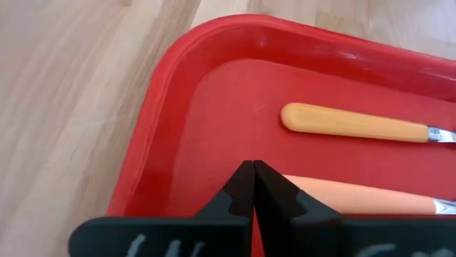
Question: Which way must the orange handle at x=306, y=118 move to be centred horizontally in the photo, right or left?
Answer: left

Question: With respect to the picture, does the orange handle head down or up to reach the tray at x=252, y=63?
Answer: up

